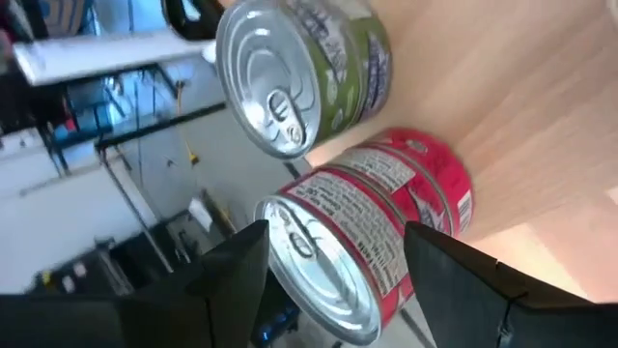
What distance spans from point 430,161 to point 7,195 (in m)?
4.533

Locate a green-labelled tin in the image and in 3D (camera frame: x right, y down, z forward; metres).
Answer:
(309, 72), at (-0.001, -0.048, 0.144)

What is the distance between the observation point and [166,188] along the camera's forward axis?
3.768 meters

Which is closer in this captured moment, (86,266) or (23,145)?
(86,266)

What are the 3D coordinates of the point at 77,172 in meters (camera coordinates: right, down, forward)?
(-2.882, -0.055, 3.813)

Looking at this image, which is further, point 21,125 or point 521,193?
point 21,125

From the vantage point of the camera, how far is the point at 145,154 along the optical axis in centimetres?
381.4

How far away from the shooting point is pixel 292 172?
73.94 inches

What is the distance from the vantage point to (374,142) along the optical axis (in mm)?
175

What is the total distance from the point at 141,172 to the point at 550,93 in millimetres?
4734

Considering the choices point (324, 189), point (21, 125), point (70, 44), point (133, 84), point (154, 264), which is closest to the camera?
point (324, 189)

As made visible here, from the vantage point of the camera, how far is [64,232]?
346.3cm

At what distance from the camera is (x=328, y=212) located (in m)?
0.132

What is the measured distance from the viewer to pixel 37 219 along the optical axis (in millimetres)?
3345

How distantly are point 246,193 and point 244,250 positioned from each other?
2363 millimetres

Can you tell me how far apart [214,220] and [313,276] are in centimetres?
283.8

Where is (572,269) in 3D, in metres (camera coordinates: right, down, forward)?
(0.167, 0.059, 0.199)

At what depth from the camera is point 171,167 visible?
334.4cm
